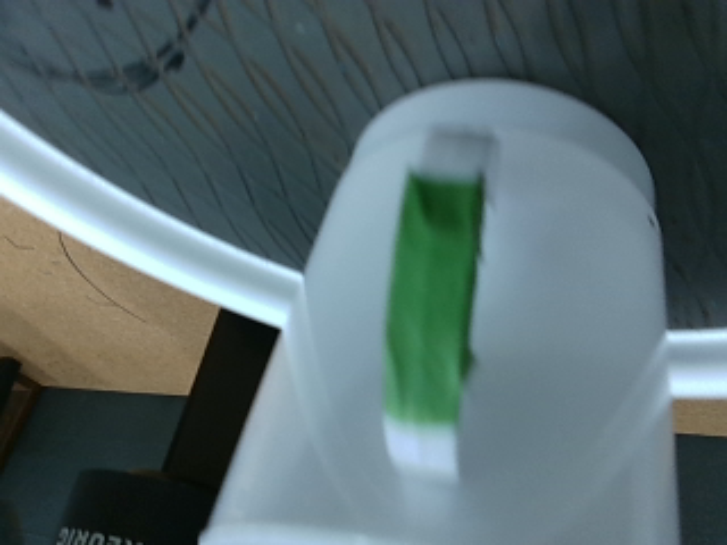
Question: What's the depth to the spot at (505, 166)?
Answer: 11.6 cm

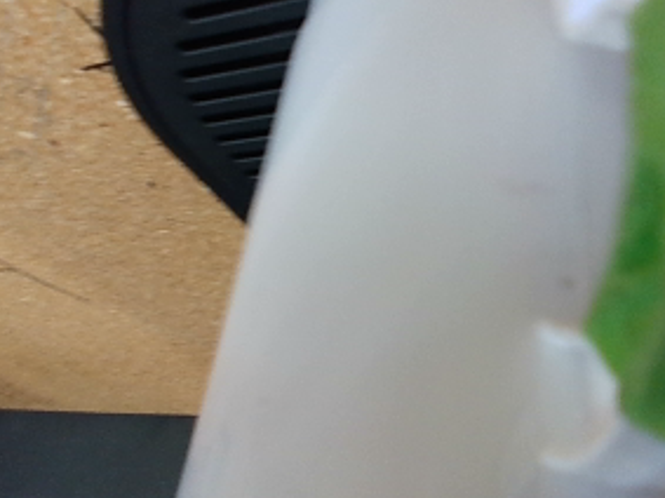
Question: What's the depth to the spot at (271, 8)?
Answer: 11.6 cm

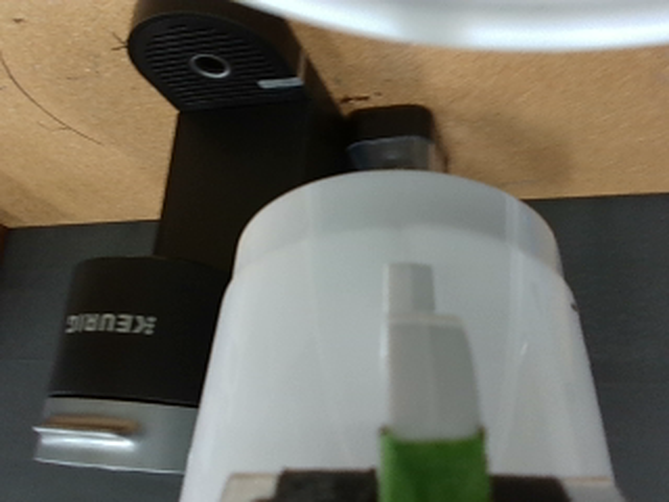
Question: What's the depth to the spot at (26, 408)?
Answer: 82.1 cm

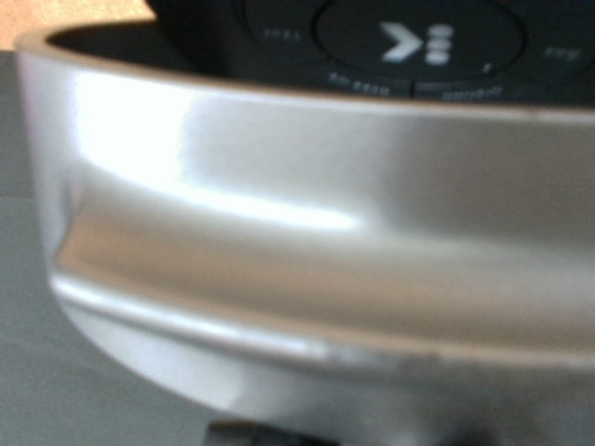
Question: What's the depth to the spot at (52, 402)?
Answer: 38.0 cm

